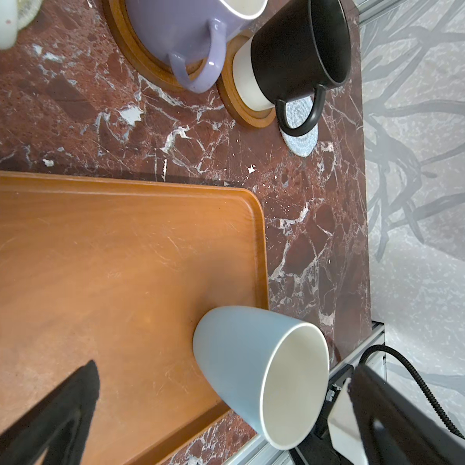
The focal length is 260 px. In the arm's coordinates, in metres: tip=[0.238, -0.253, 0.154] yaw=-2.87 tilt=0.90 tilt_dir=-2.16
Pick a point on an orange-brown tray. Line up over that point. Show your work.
Orange-brown tray: pixel (12, 262)
Where the gripper would land: (90, 314)
Gap right in the image: about -0.048 m
Gap up in the image: about 0.038 m
Image right, in the arm's axes = (cos(yaw), sin(yaw)) = (cos(-2.87), sin(-2.87)) = (-0.963, -0.268)
Image up, in the arm's axes = (-sin(yaw), cos(yaw)) = (0.268, -0.963)
Move = gap right * image right + gap up * image up = -0.048 * (-0.963, -0.268) + 0.038 * (0.268, -0.963) = (0.056, -0.024) m
Goal = tip + move = (0.238, -0.253) + (0.056, -0.024) = (0.294, -0.277) m
Length of the move = sqrt(0.056^2 + (-0.024)^2) = 0.061 m
Lined up to begin with (within 0.02 m)? 0.061 >= 0.02, so no
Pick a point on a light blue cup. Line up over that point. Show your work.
Light blue cup: pixel (239, 355)
Where the gripper would land: (90, 314)
Gap right in the image: about 0.081 m
Gap up in the image: about -0.028 m
Image right, in the arm's axes = (cos(yaw), sin(yaw)) = (cos(-2.87), sin(-2.87)) = (-0.963, -0.268)
Image up, in the arm's axes = (-sin(yaw), cos(yaw)) = (0.268, -0.963)
Move = gap right * image right + gap up * image up = 0.081 * (-0.963, -0.268) + (-0.028) * (0.268, -0.963) = (-0.086, 0.005) m
Goal = tip + move = (0.238, -0.253) + (-0.086, 0.005) = (0.152, -0.248) m
Length of the move = sqrt((-0.086)^2 + 0.005^2) = 0.086 m
Lined up to begin with (within 0.02 m)? 0.086 >= 0.02, so no
